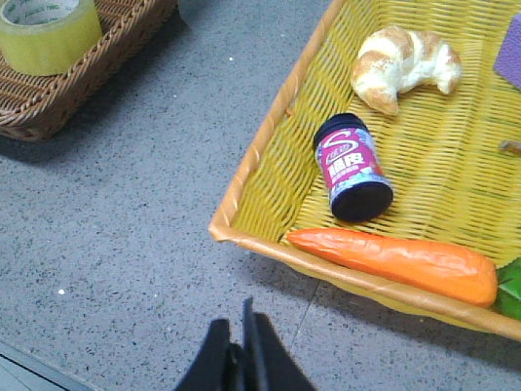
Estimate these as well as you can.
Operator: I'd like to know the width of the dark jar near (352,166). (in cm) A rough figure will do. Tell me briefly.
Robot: Edge to edge, the dark jar near (352,166) spans 4 cm.
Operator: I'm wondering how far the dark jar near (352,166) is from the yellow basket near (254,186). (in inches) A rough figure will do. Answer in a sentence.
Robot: In the real scene, the yellow basket near (254,186) and the dark jar near (352,166) are separated by 3 in, point to point.
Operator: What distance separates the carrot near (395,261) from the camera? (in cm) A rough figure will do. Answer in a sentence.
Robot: Measured from the camera, the carrot near (395,261) is 33 cm away.
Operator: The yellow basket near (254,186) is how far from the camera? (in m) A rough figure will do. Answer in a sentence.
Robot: The estimated depth of the yellow basket near (254,186) from the camera is 0.35 m.
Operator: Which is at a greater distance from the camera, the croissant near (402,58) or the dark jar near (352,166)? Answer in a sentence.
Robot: Looking at the croissant near (402,58) and the dark jar near (352,166), the one further back is the croissant.
